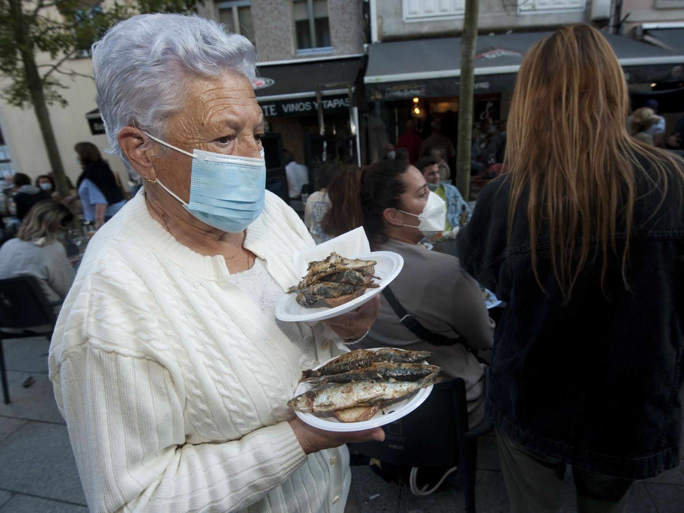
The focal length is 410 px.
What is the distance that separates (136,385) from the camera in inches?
36.4

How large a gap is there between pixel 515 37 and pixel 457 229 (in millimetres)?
8540

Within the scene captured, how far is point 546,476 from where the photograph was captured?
5.19 ft

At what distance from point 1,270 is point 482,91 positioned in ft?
26.9

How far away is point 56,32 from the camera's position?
278 inches

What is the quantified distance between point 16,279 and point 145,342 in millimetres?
3370

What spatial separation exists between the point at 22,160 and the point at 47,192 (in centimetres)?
712

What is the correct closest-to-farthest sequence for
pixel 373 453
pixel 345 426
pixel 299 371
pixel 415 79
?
pixel 345 426, pixel 299 371, pixel 373 453, pixel 415 79

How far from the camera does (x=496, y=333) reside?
1706 millimetres

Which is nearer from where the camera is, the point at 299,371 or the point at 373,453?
the point at 299,371

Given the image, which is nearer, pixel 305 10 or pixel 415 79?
pixel 415 79

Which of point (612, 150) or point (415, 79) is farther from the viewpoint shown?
point (415, 79)

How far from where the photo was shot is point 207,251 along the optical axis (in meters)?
1.22

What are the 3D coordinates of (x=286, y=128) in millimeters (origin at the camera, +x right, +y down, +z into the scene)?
(-1586, -3657, 11682)

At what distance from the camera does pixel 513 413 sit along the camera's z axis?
60.6 inches

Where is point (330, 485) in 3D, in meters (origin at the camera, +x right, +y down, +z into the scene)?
(-0.04, 0.75, 1.34)

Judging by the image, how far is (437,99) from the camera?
36.5 ft

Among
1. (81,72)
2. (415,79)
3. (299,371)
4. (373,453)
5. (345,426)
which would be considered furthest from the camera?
(81,72)

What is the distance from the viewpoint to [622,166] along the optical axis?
125 cm

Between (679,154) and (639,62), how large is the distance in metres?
9.00

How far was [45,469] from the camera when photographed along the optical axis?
295 centimetres

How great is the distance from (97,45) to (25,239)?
3769 mm

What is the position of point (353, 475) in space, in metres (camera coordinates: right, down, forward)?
(0.08, 1.48, 2.76)
